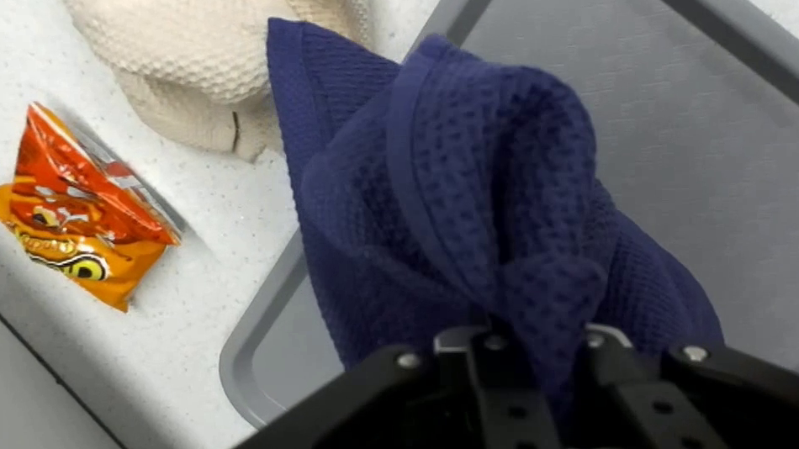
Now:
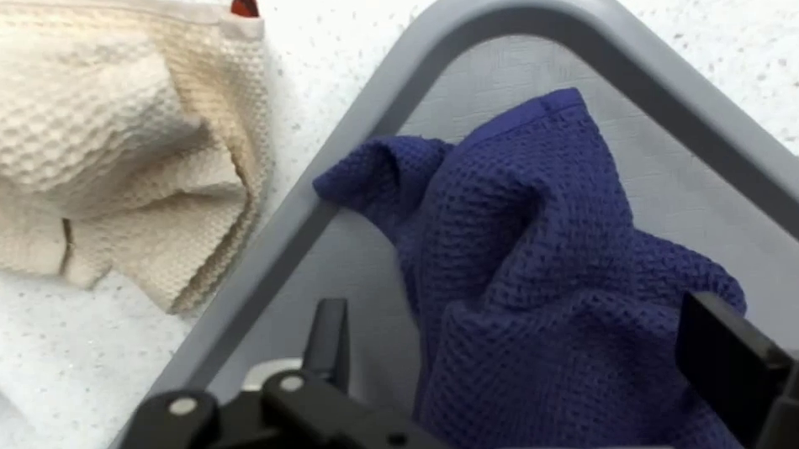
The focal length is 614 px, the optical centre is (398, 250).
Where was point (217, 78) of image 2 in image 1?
[332, 3]
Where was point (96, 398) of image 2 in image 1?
[260, 241]
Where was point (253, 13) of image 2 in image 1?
out of view
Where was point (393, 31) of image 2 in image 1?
out of view
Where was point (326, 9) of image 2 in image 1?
out of view
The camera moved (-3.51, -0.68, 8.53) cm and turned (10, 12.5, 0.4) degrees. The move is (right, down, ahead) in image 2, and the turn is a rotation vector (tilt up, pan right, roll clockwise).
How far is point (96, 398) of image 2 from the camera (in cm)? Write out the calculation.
In image 1: (260, 241)
Lens distortion: small
Without the rotation = (260, 241) rotated by (-10, -12.5, -0.4) degrees = (106, 355)
Disparity in y = 355 - 398 = -43 px
Pixels from centre = 355 - 250 = 105 px
Depth = (focal length * move down - pixels from centre * move ahead) / disparity = (614 * (-0.68) - 105 * 8.53) / (-43) = (-417.52 - 895.65) / (-43) = -1313.17 / (-43) = 30.5 cm
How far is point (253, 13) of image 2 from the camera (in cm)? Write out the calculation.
In image 1: out of view, so can't triangulate
Estimated depth ≈ 20.4 cm
